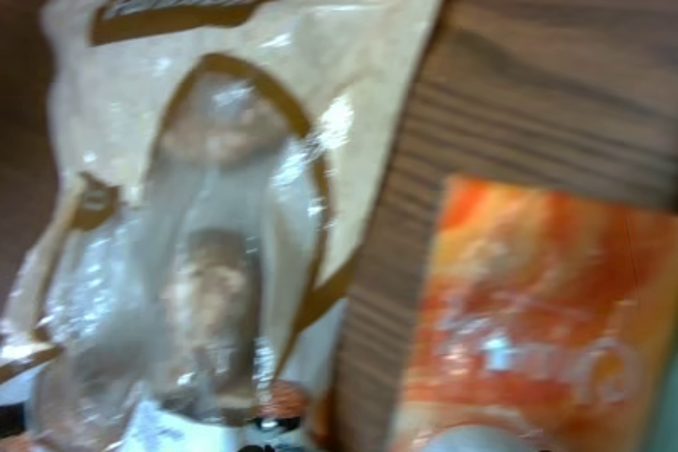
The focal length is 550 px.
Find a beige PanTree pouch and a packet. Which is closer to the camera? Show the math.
Beige PanTree pouch: at (233, 76), depth ≈ 14.4 cm
Packet: at (552, 297), depth ≈ 11.2 cm
Depths: 11.2 < 14.4
Closer to the camera: packet
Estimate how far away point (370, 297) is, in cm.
15.8
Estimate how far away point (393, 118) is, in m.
0.151
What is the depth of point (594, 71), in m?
0.133
